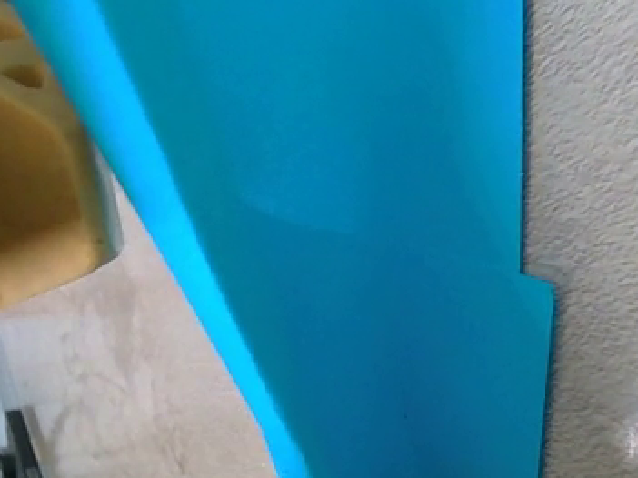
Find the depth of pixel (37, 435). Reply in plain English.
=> Pixel (37, 435) sits 451 mm from the camera.
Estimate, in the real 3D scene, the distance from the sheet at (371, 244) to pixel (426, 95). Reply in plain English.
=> In the real scene, the sheet at (371, 244) and pixel (426, 95) are separated by 17 mm, point to point.
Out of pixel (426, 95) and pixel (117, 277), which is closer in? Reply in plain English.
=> Between pixel (117, 277) and pixel (426, 95), the nearer to the camera turns out to be pixel (426, 95).
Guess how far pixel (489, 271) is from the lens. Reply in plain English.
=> From the lens, pixel (489, 271) is about 75 mm away.
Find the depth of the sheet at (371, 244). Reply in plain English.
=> The distance between the camera and the sheet at (371, 244) comes out to 78 mm.
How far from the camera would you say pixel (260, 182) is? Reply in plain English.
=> The scene depth at pixel (260, 182) is 75 mm.
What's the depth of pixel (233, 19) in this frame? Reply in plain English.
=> Pixel (233, 19) has a depth from the camera of 75 mm.
